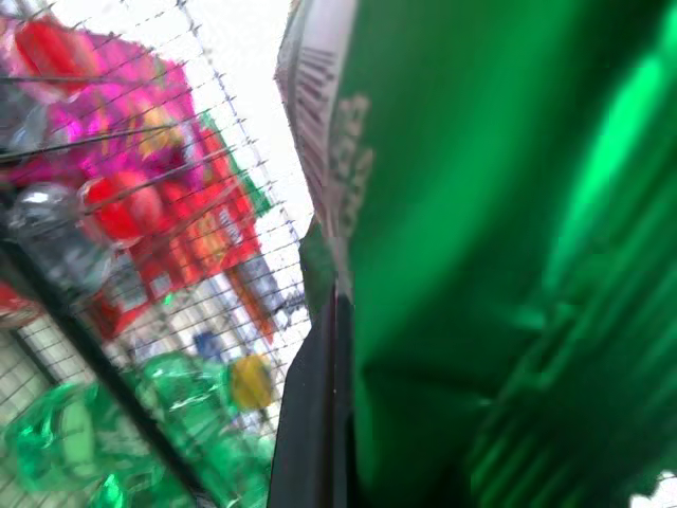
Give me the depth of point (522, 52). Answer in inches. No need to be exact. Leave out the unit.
2
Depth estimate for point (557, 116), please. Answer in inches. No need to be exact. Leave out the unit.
2
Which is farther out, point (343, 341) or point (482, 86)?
point (343, 341)
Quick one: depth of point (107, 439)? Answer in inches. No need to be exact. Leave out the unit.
11
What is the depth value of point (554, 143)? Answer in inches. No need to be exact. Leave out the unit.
2
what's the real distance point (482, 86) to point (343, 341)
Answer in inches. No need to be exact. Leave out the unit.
2
